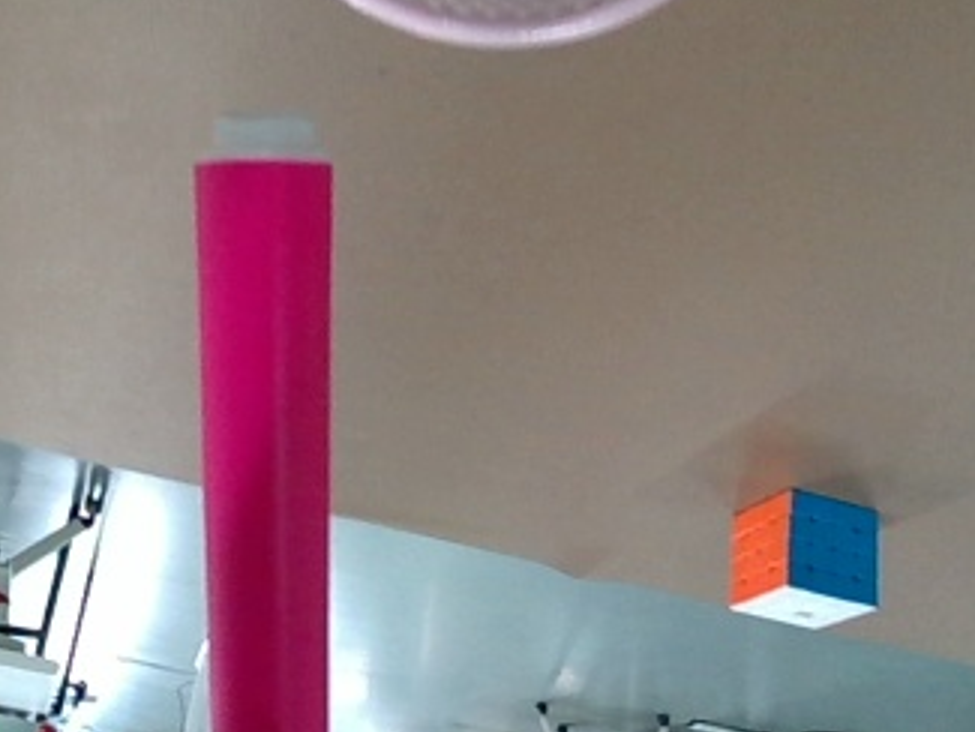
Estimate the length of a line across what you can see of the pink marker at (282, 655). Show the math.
Real size ≈ 1.3 cm
Opposite edges: (208, 655), (328, 655)
Size in the image = 328 - 208 = 120 px
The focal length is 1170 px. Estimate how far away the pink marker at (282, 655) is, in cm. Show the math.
Distance from the camera = focal length · real size / size in the image = 1170 · 1.3 / 120 = 12.7 cm
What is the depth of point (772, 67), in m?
0.36
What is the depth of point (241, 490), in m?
0.12
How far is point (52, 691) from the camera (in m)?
2.04
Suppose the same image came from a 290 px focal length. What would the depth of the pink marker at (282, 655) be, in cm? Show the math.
Distance from the camera = focal length · real size / size in the image = 290 · 1.3 / 120 = 3.1 cm
